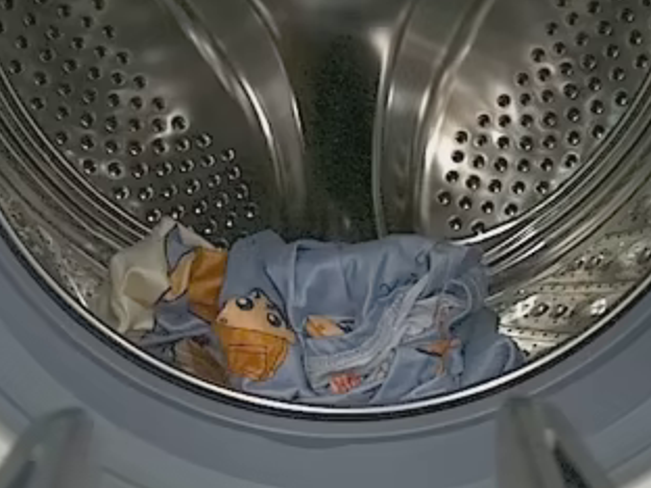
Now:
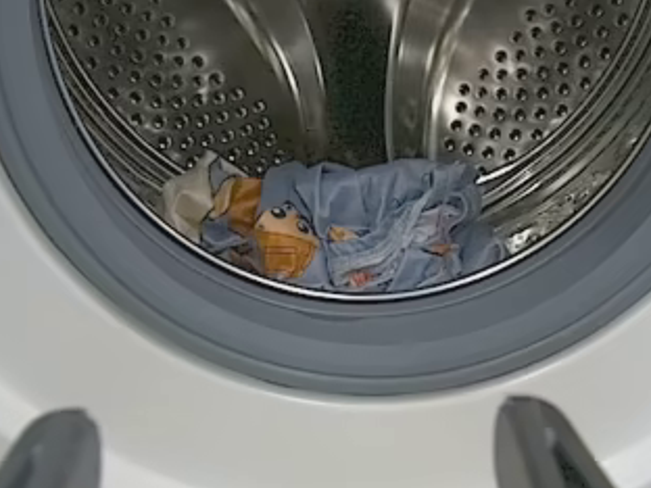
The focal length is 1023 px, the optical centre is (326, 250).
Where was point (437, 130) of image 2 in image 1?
[430, 181]
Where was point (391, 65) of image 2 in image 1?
[379, 110]
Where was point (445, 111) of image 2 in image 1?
[439, 160]
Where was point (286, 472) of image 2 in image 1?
out of view
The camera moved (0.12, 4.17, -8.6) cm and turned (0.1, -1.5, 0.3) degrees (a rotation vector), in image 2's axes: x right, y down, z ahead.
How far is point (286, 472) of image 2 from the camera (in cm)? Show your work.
Match in image 1: out of view, so can't triangulate
Estimated depth ≈ 45.4 cm
